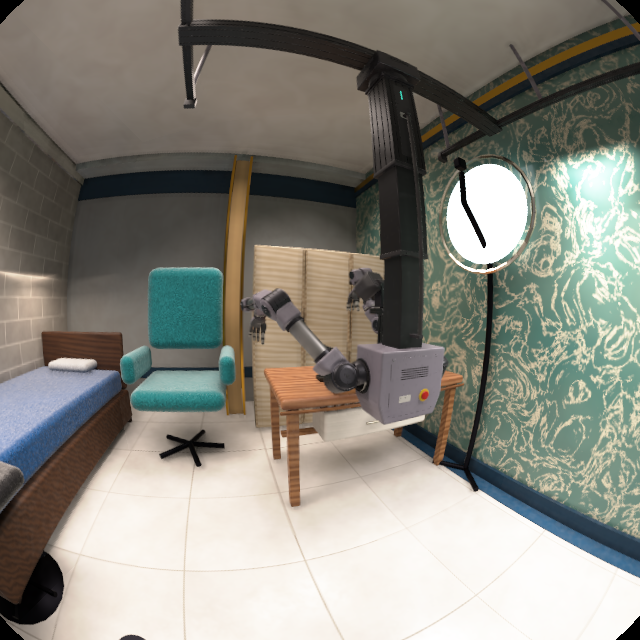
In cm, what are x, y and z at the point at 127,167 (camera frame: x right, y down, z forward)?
(-239.8, -189.9, 225.9)

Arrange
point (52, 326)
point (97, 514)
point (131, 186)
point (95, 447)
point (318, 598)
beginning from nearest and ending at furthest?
point (318, 598)
point (97, 514)
point (95, 447)
point (52, 326)
point (131, 186)

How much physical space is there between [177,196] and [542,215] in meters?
3.61

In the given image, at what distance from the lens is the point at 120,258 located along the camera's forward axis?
250.2cm

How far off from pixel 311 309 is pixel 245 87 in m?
2.14

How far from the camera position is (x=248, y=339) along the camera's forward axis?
311.2 centimetres

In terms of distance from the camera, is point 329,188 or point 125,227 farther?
point 329,188

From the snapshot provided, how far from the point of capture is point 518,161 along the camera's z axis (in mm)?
1164

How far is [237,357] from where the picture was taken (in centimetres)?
269.5

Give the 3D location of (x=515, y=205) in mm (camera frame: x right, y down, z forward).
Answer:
(1194, -700, 1186)

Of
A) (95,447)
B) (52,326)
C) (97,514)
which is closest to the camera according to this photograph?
(97,514)

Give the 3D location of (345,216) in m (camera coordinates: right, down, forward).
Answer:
(0.352, -1.431, 3.431)

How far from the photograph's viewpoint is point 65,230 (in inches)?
80.00

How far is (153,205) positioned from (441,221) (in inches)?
125.31

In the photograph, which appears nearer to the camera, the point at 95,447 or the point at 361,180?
the point at 95,447

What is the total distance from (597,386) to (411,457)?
1.52 m

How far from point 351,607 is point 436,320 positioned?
2090mm

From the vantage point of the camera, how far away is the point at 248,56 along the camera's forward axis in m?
1.16

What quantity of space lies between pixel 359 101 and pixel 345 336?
7.449 ft

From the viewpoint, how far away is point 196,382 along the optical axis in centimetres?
179.3

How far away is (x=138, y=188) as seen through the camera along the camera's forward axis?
247.5 cm

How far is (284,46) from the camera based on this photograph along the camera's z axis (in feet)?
2.31

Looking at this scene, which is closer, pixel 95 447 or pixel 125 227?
pixel 95 447
